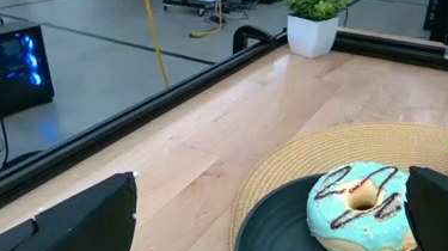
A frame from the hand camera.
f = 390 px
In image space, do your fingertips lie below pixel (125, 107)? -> Yes.
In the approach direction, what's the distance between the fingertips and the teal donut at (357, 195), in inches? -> 5.8 in.
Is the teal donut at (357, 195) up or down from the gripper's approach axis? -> Down.
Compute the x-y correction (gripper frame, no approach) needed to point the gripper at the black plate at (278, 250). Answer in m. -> Right: 0.022 m, down: 0.130 m.
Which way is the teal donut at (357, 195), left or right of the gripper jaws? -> Right.
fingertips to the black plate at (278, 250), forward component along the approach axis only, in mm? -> 127 mm.
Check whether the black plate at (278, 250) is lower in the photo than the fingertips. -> Yes.
